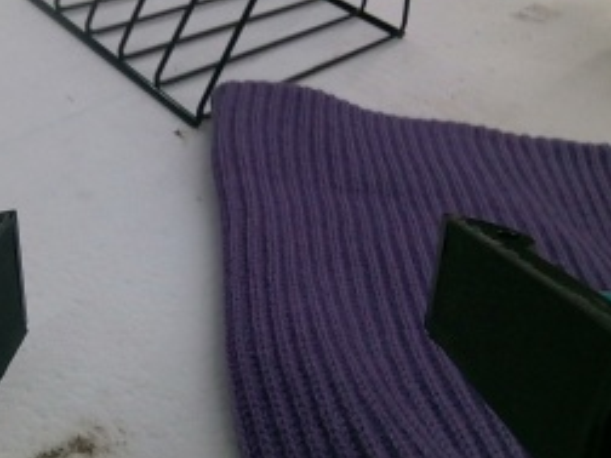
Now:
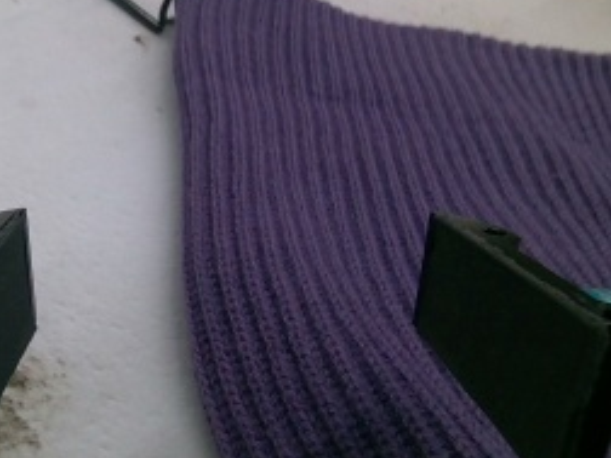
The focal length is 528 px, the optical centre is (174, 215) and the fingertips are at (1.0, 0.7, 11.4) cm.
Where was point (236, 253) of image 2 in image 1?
[272, 336]
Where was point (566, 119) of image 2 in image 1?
[567, 207]
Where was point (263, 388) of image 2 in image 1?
out of view
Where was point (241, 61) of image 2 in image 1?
[271, 159]
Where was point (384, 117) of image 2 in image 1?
[399, 207]
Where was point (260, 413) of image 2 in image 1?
out of view
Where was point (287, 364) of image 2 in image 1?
[319, 437]
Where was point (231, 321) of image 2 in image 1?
[270, 397]
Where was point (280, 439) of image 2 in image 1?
out of view
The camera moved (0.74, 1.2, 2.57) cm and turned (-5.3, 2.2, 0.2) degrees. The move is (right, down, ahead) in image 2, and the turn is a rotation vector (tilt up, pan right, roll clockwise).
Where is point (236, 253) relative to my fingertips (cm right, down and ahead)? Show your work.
Match in image 1: (272, 336)
Lens distortion: small
Without the rotation = (272, 336) rotated by (5.3, -2.2, -0.2) degrees = (250, 285)
Disparity in y = 285 - 253 = 32 px
Pixels from centre = 285 - 215 = 70 px
Depth = (focal length * move down - pixels from centre * move ahead) / disparity = (528 * 1.2 - 70 * 2.57) / 32 = (633.6 - 179.9) / 32 = 453.7 / 32 = 14.2 cm
Right of the camera = (x - centre x) * depth / focal length = (236 - 174) * 14.2 / 528 = 1.7 cm
Down from the camera = (y - centre y) * depth / focal length = (253 - 215) * 14.2 / 528 = 1.0 cm
From the fingertips = (right, down, depth) - fingertips = (1.7, 1.0, 14.2) - (1.0, 0.7, 11.4) = (0.7, 0.3, 2.8) cm
Would closing now pinch that exact spot? no
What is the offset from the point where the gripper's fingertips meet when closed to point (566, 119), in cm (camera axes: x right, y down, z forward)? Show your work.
Match in image 1: (567, 207)
Lens distortion: small
Without the rotation = (567, 207) rotated by (5.3, -2.2, -0.2) degrees = (538, 158)
Disparity in y = 158 - 119 = 39 px
Pixels from centre = 158 - 215 = -57 px
Depth = (focal length * move down - pixels from centre * move ahead) / disparity = (528 * 1.2 - (-57) * 2.57) / 39 = (633.6 - (-146.49)) / 39 = 780.09 / 39 = 20.0 cm
Right of the camera: about 15.0 cm
Down from the camera: about -3.7 cm
From the fingertips = (right, down, depth) - fingertips = (15.0, -3.7, 20.0) - (1.0, 0.7, 11.4) = (14.0, -4.4, 8.6) cm
Would closing now pinch that exact spot? no
